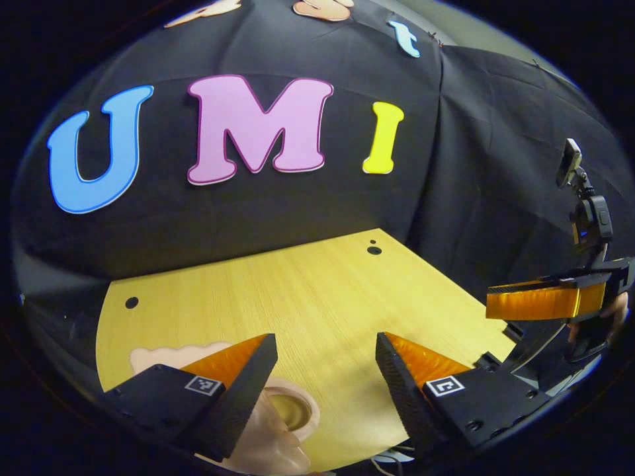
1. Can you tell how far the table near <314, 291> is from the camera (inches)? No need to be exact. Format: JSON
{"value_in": 20}
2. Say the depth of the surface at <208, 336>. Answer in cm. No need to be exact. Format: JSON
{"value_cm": 36}
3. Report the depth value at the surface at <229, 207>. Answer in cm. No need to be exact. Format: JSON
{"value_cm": 51}
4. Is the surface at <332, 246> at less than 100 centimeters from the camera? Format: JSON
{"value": true}
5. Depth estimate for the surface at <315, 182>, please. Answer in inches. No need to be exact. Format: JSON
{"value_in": 22}
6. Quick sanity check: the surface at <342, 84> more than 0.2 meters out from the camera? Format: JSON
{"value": true}
